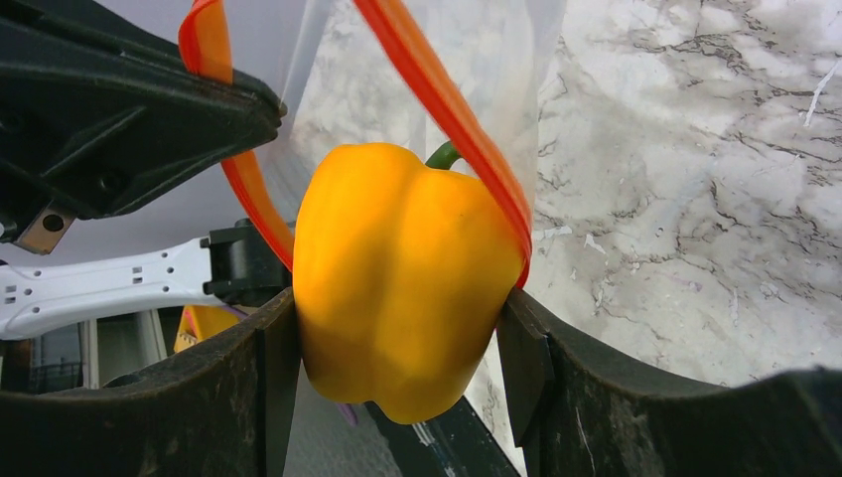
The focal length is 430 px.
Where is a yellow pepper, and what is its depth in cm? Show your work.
Location: (407, 258)
Edge pixels: (295, 243), (498, 314)
Span in pixels = √((498 - 295)² + (314 - 243)²) = 215 px
Physical span ≈ 6.1 cm
Depth = focal length · physical span / span in pixels = 430 · 6.1 / 215 = 12.2 cm
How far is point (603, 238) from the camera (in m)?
0.284
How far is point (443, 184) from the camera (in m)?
0.116
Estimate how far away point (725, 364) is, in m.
0.231
